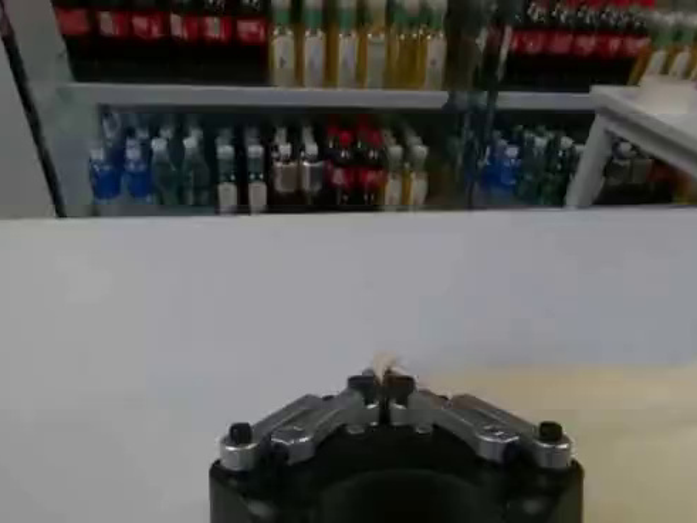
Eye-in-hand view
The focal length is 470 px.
camera depth of the point at x=136, y=66 = 1.036 meters
distance camera to the point at x=604, y=54 = 1.197 meters
the point at x=399, y=87 depth estimate = 1.156 meters
the point at x=182, y=193 z-depth = 1.184 meters
sensor-to-point at x=125, y=78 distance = 1.018 meters
the point at x=305, y=174 observed depth = 1.200 meters
the point at x=562, y=124 z-depth = 1.390 meters
